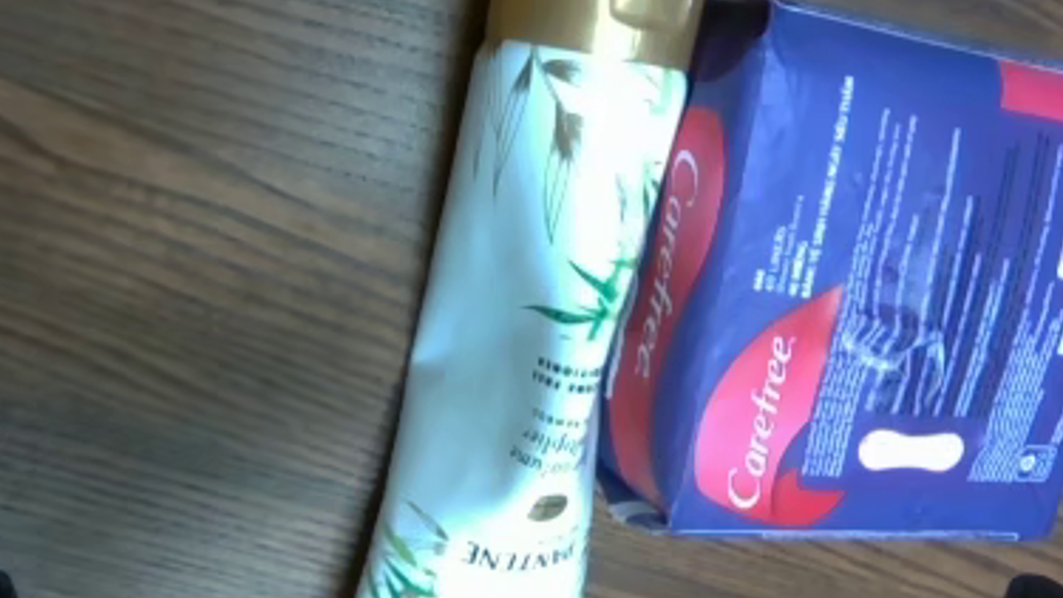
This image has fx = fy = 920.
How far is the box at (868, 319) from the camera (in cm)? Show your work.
Physical size ≈ 11.7 cm
Edges: (821, 536), (930, 37)
Apparent size = √((930 - 821)² + (536 - 37)²) = 511 px
Depth = focal length × physical size / apparent size = 920 × 11.7 / 511 = 21.1 cm
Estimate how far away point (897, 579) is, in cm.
30.0
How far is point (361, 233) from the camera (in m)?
0.235
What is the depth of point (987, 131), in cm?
20.6
